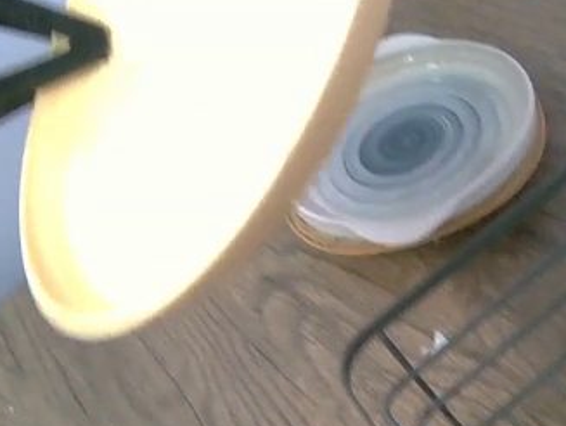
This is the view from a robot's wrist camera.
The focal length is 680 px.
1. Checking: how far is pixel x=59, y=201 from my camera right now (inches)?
10.9
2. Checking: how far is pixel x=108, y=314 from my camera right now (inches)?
7.8
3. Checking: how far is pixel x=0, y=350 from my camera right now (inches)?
22.5
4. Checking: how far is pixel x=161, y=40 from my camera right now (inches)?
10.9
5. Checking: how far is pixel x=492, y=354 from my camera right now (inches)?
14.8
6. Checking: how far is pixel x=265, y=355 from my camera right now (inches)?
17.6
